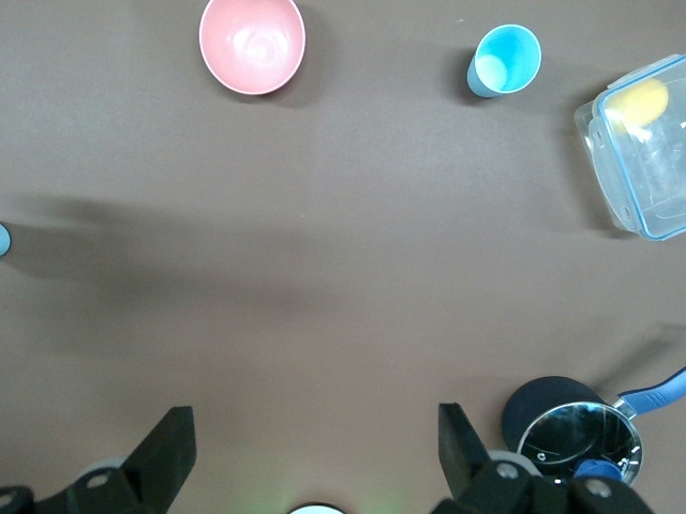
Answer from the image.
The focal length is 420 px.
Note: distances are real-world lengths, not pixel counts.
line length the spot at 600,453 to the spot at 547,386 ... 131 mm.
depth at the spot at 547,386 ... 614 mm.
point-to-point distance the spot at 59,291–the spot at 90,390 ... 171 mm.
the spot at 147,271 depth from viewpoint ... 635 mm.
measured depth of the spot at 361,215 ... 604 mm.
